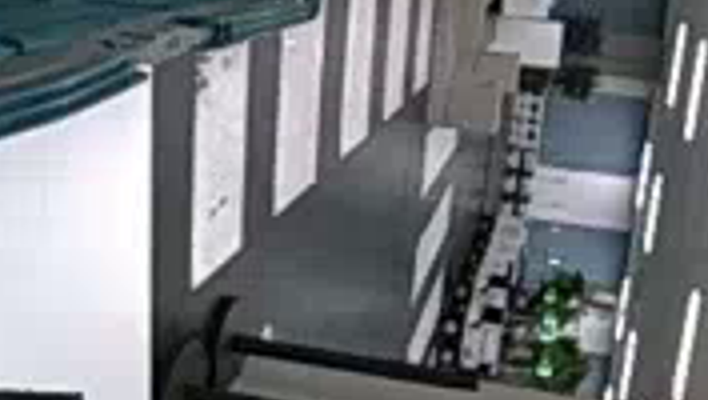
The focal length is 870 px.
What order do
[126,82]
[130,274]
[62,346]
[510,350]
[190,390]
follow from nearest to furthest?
[126,82], [62,346], [130,274], [190,390], [510,350]

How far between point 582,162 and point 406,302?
6.423 m

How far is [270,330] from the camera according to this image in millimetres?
3545

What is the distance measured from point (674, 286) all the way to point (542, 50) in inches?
128.95

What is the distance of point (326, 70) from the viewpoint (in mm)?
3798

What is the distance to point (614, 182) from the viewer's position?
40.667 feet

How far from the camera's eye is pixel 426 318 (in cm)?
845.1

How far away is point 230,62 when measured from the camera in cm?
272.2

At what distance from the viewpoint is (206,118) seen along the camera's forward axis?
260.8cm

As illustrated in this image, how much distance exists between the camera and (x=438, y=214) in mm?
8055

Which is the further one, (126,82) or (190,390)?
(190,390)

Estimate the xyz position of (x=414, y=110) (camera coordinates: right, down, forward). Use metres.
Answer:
(0.435, -0.647, 6.148)

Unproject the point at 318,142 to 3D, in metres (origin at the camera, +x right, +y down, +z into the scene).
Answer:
(-0.152, -0.259, 3.827)

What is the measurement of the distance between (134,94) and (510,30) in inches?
404.37

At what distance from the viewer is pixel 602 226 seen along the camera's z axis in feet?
41.088

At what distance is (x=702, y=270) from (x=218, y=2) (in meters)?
8.754

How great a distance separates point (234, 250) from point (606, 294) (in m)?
10.603

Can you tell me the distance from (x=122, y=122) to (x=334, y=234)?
3.742 metres

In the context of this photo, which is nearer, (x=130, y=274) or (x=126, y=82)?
(x=126, y=82)

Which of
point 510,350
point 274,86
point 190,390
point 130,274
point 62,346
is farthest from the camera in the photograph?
point 510,350

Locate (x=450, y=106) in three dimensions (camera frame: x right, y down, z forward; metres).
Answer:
(0.762, -0.744, 6.764)

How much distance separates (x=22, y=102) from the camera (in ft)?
0.752
